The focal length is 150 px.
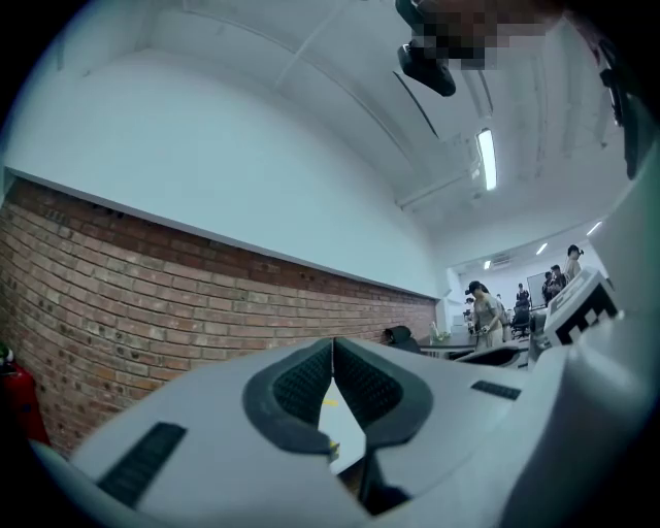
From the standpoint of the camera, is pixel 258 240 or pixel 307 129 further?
pixel 307 129

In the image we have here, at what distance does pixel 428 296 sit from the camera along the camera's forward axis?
225.0 cm

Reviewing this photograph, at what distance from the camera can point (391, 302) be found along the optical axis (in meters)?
1.606

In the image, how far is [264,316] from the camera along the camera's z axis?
75.2 centimetres

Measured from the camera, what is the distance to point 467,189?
6.911ft

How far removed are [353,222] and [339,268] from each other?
46.2 cm

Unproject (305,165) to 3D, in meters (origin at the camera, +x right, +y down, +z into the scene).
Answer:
(-0.182, -0.723, 1.037)

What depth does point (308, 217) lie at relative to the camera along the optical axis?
0.939 metres

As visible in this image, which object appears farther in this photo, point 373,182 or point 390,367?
point 373,182

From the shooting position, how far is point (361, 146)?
166.0 cm

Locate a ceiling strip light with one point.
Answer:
(487,158)

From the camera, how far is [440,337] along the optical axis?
1.666 m

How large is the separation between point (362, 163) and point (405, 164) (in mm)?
683

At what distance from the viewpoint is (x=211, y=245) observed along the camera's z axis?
65.8cm

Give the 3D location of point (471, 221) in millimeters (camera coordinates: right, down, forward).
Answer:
(2956, -874, 2533)

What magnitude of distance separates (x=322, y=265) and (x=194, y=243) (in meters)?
0.691

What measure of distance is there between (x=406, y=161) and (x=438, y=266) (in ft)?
7.364

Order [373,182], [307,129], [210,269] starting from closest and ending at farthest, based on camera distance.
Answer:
[210,269] → [307,129] → [373,182]
